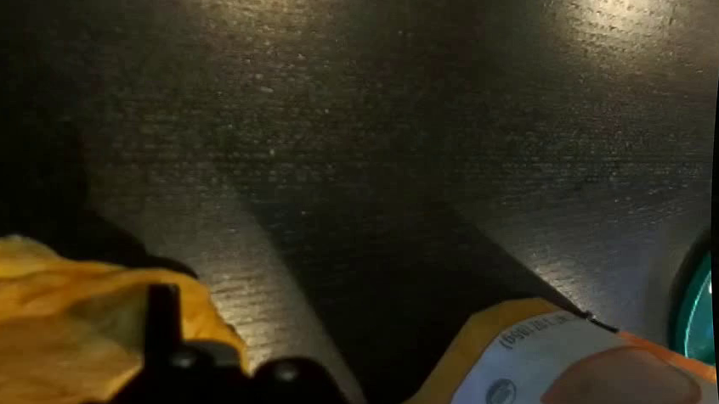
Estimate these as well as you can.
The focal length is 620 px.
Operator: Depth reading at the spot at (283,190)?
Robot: ~16.7 cm
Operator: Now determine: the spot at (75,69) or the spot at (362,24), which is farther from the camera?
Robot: the spot at (362,24)
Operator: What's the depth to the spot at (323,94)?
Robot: ~16.3 cm
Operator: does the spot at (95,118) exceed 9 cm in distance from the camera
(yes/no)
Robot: yes
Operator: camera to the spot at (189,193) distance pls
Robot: ~15.7 cm
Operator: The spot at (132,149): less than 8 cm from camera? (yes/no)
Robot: no
